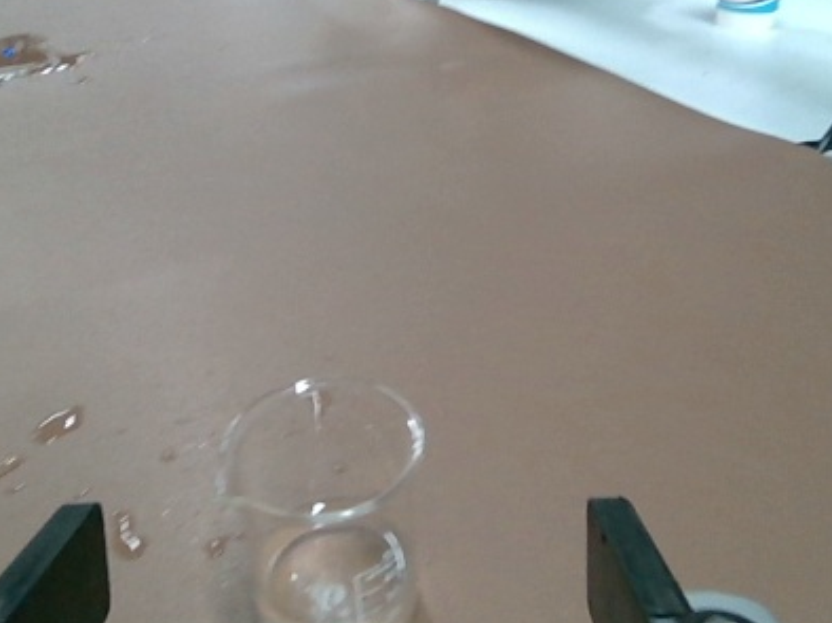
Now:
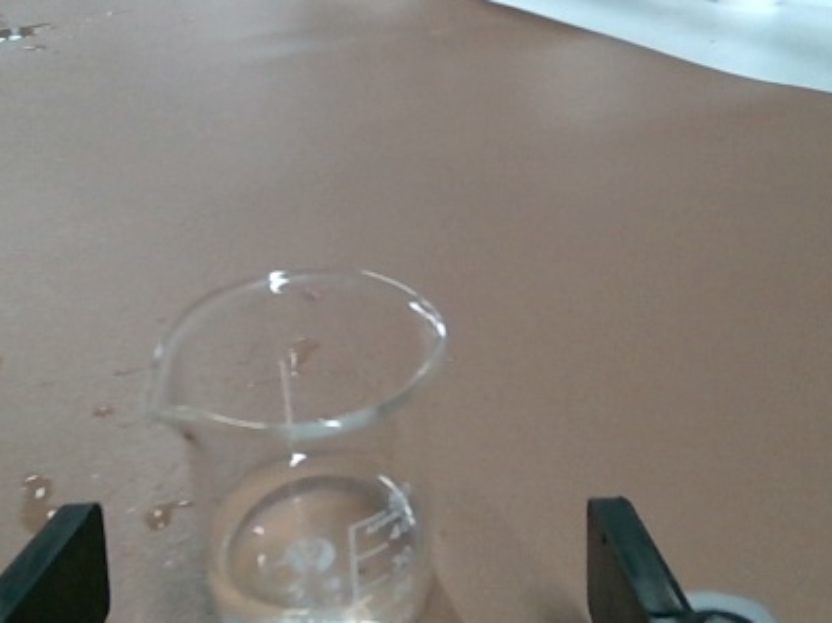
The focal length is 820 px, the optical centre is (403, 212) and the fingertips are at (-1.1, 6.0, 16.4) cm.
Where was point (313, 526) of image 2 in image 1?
[330, 572]
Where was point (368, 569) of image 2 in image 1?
[369, 602]
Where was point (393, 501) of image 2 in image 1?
[388, 556]
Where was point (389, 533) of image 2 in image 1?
[383, 578]
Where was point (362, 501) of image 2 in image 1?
[367, 547]
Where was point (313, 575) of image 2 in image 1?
[330, 606]
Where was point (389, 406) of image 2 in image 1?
[384, 497]
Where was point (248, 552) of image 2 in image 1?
[283, 580]
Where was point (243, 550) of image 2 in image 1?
[280, 578]
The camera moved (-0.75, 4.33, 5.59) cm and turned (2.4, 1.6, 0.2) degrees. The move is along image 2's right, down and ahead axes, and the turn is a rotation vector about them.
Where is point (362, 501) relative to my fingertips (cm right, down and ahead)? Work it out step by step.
In image 1: (367, 547)
Lens distortion: small
Without the rotation = (367, 547) rotated by (-2.4, -1.6, -0.2) degrees = (344, 589)
Disparity in y = 589 − 501 = 88 px
Pixels from centre = 589 − 212 = 377 px
Depth = (focal length × move down − pixels from centre × move ahead) / disparity = (820 × 4.33 − 377 × 5.59) / 88 = (3550.6 − 2107.43) / 88 = 1443.17 / 88 = 16.4 cm
Right of the camera = (x − centre x) × depth / focal length = (362 − 403) × 16.4 / 820 = -0.8 cm
Down from the camera = (y − centre y) × depth / focal length = (501 − 212) × 16.4 / 820 = 5.8 cm
Offset = (right, down, depth) − fingertips = (-0.8, 5.8, 16.4) − (-1.1, 6.0, 16.4) = (0.3, -0.2, 0.0) cm
If I closed now, would that point be between the fingertips? yes
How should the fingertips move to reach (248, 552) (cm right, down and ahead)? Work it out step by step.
In image 1: (283, 580)
Lens distortion: small
Without the rotation = (283, 580) rotated by (-2.4, -1.6, -0.2) degrees = (258, 624)
Disparity in y = 624 − 552 = 72 px
Pixels from centre = 624 − 212 = 412 px
Depth = (focal length × move down − pixels from centre × move ahead) / disparity = (820 × 4.33 − 412 × 5.59) / 72 = (3550.6 − 2303.08) / 72 = 1247.52 / 72 = 17.3 cm
Right of the camera = (x − centre x) × depth / focal length = (248 − 403) × 17.3 / 820 = -3.3 cm
Down from the camera = (y − centre y) × depth / focal length = (552 − 212) × 17.3 / 820 = 7.2 cm
Offset = (right, down, depth) − fingertips = (-3.3, 7.2, 17.3) − (-1.1, 6.0, 16.4) = (-2.2, 1.2, 0.9) cm
If I closed now, would that point be between the fingertips? maybe
